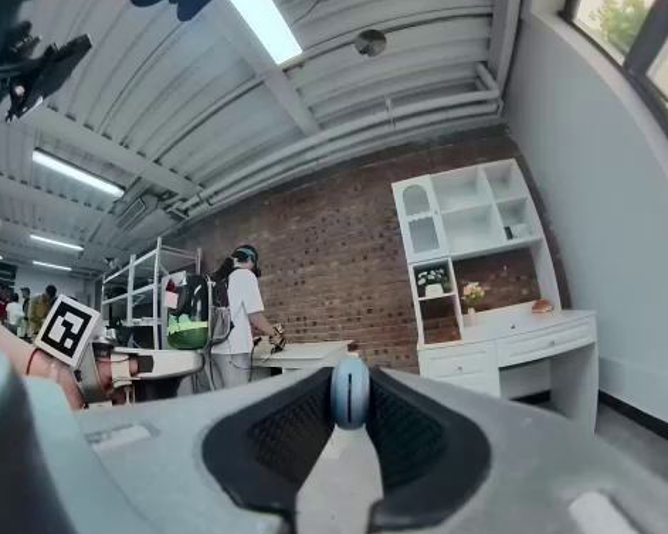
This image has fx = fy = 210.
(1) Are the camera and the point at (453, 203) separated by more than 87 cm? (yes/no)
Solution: yes
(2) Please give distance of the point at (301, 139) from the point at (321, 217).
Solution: I get 98 cm.
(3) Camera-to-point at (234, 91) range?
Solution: 150 cm.
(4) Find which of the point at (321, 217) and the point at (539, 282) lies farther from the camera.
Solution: The point at (321, 217) is deeper.
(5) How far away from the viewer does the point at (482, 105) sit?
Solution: Its depth is about 134 cm.
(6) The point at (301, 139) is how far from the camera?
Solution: Maybe 220 cm.
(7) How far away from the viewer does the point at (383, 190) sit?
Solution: Somewhere near 193 cm.
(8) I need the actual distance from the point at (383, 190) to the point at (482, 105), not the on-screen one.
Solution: I get 124 cm.
